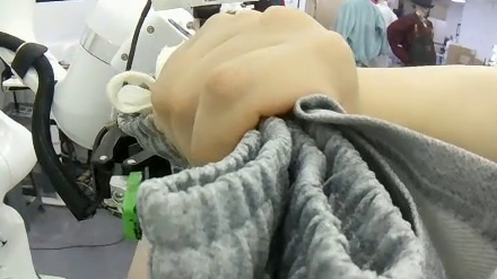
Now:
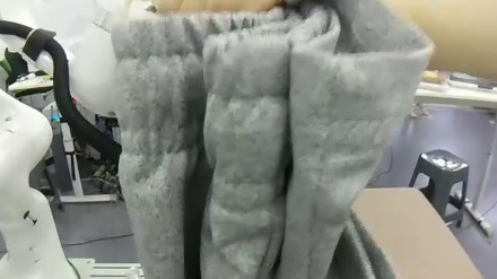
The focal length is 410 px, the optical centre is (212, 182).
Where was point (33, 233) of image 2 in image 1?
[2, 253]
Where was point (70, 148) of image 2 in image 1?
[57, 150]
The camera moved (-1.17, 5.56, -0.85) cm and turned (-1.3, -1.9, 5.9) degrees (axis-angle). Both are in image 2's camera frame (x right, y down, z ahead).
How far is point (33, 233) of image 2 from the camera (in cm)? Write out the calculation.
Match in image 1: (2, 253)
Lens distortion: too large to triangulate
Depth: about 70.7 cm
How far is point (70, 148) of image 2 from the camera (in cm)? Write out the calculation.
Match in image 1: (57, 150)
Lens distortion: too large to triangulate
Depth: about 256.6 cm
